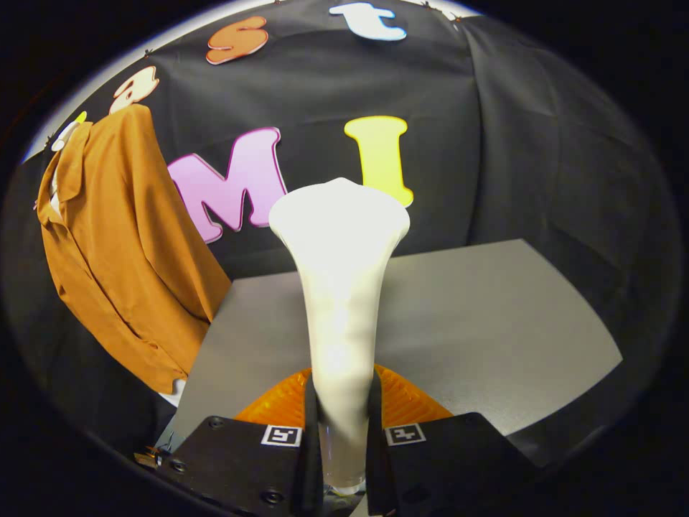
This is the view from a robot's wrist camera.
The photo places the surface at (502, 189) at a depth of 0.571 m.
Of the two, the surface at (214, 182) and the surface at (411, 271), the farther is the surface at (214, 182).
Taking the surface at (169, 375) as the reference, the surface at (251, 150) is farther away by 0.225 m.
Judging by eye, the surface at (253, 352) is 0.241 m from the camera.
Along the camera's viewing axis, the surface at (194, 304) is 0.279 m out.
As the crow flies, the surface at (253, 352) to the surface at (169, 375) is 0.273 m.
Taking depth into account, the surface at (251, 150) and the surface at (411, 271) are 0.528 m apart.
